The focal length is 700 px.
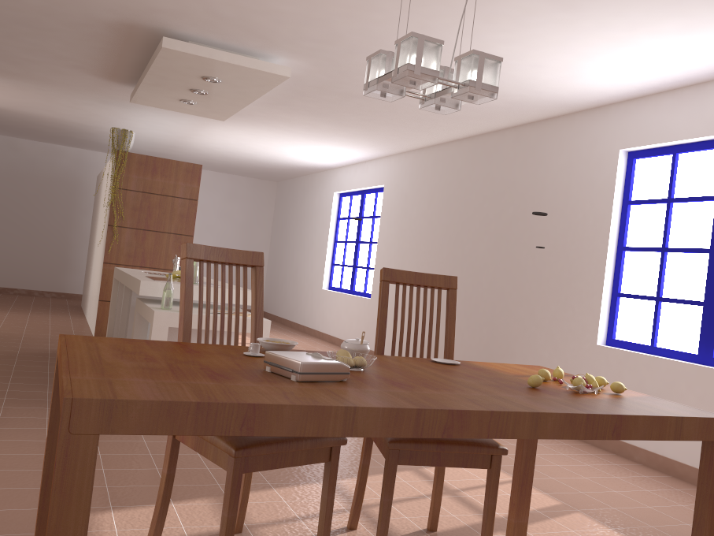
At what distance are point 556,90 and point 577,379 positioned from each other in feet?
11.0

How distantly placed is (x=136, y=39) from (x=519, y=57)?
8.91 feet

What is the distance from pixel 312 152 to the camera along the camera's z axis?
9.12m

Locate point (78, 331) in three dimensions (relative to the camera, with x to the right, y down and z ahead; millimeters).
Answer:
(-3088, 703, 7821)

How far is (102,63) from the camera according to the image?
19.3 ft

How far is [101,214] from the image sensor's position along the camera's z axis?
8775 millimetres

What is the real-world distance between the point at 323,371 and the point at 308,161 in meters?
8.40

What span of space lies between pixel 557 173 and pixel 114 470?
13.3ft

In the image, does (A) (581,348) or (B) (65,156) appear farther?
(B) (65,156)

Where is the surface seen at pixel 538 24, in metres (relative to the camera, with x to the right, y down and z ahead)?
(1.00, -1.34, 3.81)

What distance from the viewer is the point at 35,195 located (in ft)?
37.5

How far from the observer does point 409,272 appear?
2.89m

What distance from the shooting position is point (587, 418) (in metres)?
1.79

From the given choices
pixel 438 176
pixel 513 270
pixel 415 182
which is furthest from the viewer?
pixel 415 182

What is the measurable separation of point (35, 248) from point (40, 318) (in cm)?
335

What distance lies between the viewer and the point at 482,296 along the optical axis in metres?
6.45

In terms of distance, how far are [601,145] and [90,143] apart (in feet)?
27.3

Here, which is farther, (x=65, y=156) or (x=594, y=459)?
(x=65, y=156)

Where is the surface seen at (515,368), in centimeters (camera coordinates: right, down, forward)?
(60, 38, 263)

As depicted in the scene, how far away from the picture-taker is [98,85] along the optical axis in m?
6.74

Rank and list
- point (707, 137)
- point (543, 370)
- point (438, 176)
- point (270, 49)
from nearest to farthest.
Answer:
point (543, 370) < point (707, 137) < point (270, 49) < point (438, 176)

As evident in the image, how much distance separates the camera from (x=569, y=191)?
18.1 ft

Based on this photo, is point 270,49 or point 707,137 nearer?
point 707,137
